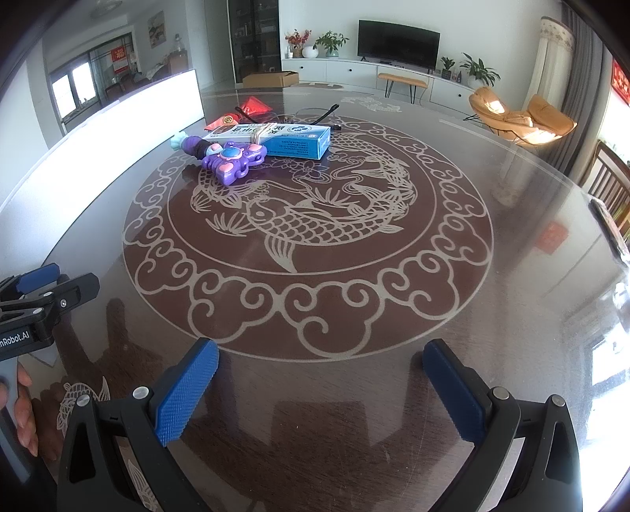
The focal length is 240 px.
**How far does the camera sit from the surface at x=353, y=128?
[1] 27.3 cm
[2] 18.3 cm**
[1]

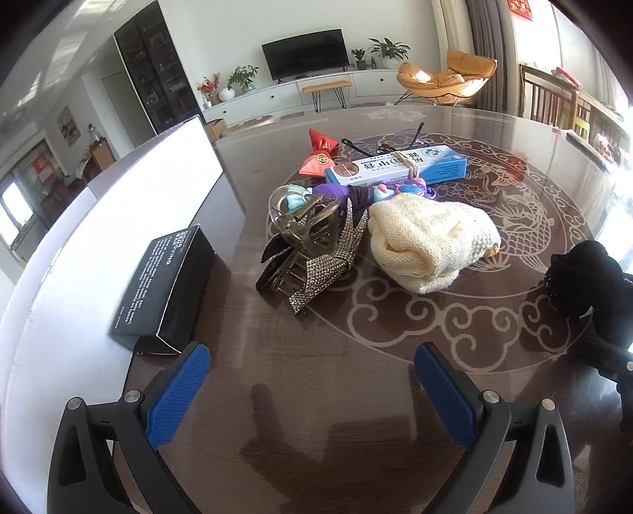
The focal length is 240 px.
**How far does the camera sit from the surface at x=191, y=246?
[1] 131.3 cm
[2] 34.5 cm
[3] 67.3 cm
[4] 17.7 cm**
[4]

